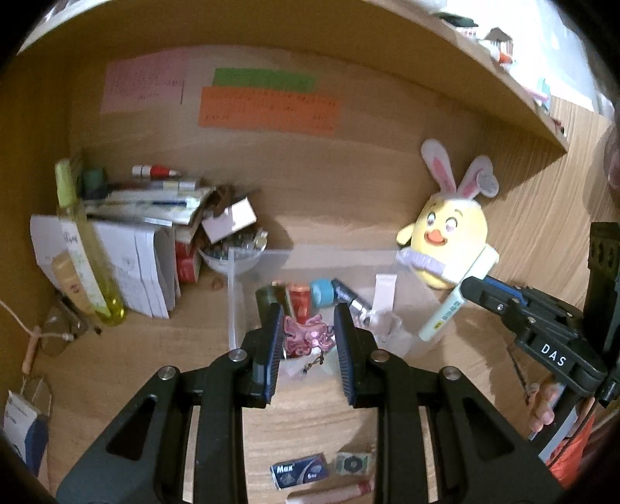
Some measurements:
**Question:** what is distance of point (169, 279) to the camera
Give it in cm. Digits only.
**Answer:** 27.0

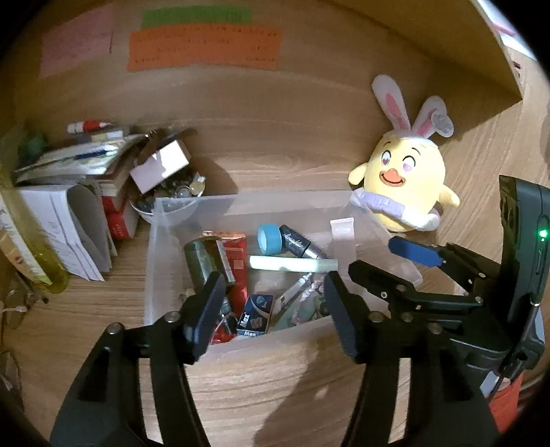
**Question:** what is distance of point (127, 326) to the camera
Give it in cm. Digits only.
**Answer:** 16.4

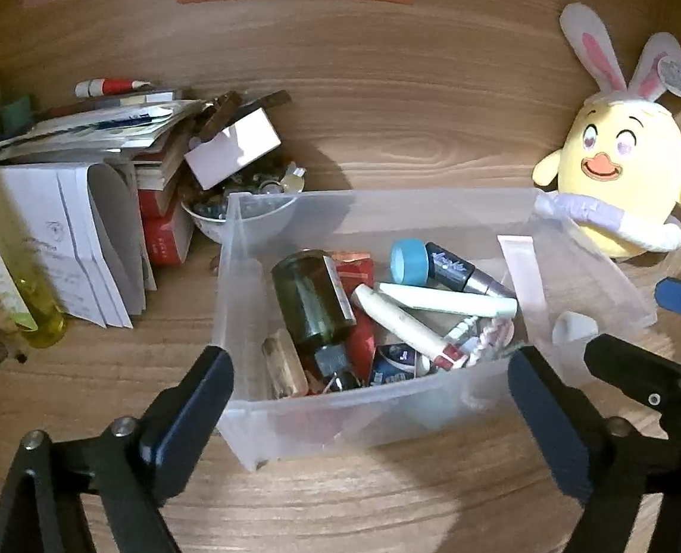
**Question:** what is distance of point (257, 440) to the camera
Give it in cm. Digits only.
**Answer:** 15.7

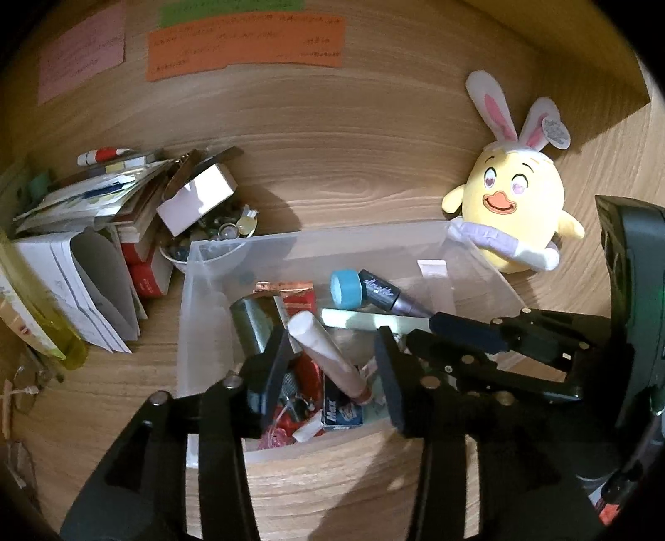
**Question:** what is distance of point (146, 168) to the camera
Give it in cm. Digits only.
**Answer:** 15.8

